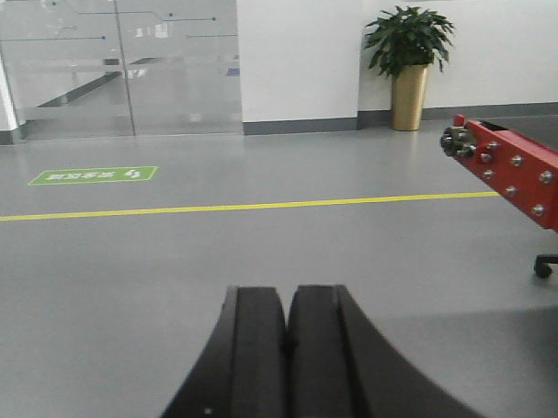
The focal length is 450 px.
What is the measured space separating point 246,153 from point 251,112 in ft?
1.868

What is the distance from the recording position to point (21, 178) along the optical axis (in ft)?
9.834

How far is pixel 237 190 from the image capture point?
270.2cm

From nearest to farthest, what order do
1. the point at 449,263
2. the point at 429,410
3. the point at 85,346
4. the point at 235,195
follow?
the point at 429,410 → the point at 85,346 → the point at 449,263 → the point at 235,195

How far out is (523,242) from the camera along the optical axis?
2.045 metres

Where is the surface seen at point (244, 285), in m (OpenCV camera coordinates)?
(-0.132, 0.286, 1.720)

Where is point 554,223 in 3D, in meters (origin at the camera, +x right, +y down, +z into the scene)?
(0.397, 0.021, 0.658)

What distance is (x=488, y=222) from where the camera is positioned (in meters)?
2.230

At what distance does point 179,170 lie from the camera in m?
3.047

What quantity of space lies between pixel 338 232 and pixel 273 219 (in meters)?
0.355

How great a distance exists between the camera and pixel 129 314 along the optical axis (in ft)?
5.440

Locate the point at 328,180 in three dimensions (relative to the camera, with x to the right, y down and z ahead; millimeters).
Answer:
(304, -177, 2795)

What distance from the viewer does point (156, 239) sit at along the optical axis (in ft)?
7.133

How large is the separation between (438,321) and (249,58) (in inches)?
105.09

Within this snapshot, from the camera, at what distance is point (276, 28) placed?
3492 millimetres

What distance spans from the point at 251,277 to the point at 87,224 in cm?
100.8

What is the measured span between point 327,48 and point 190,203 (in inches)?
72.40

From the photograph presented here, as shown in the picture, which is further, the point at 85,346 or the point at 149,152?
the point at 149,152

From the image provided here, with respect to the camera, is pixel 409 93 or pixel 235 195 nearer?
pixel 235 195

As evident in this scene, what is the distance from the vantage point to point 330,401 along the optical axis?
0.324 ft

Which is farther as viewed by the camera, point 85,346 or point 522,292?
point 522,292

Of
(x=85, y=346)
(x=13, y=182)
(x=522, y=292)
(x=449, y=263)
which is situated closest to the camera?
(x=85, y=346)

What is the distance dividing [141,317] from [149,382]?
32.0 cm
